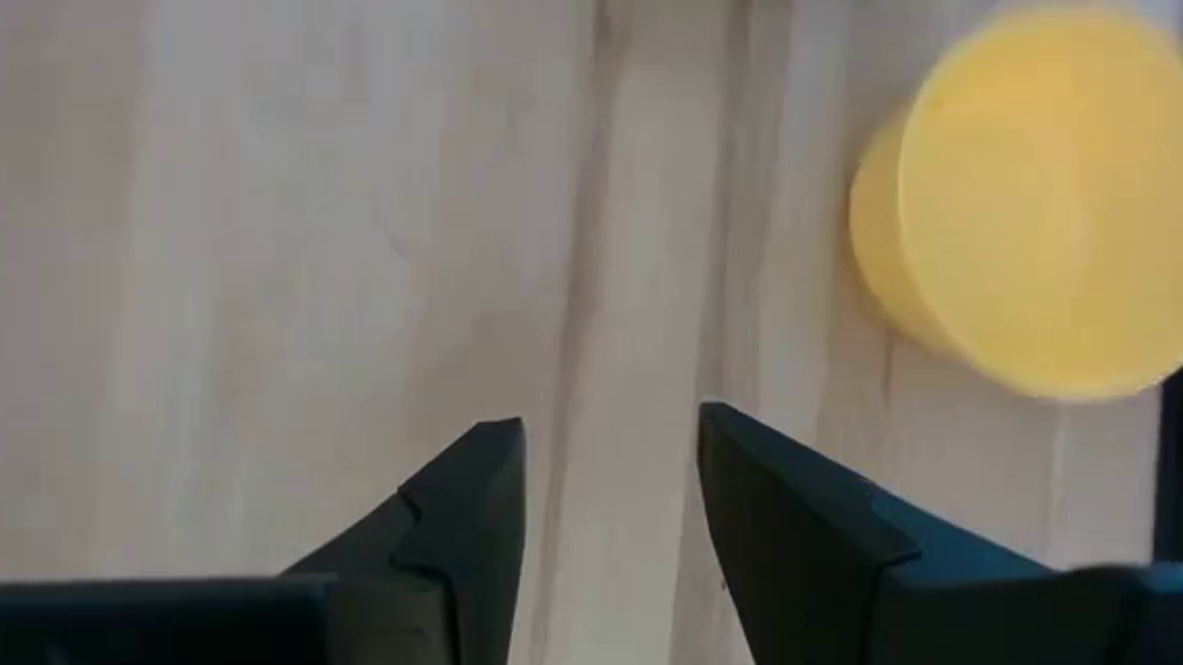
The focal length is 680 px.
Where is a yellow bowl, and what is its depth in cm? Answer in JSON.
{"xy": [1026, 206], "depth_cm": 24.1}
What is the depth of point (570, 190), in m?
0.22
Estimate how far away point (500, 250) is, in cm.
22.0
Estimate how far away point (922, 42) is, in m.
0.24
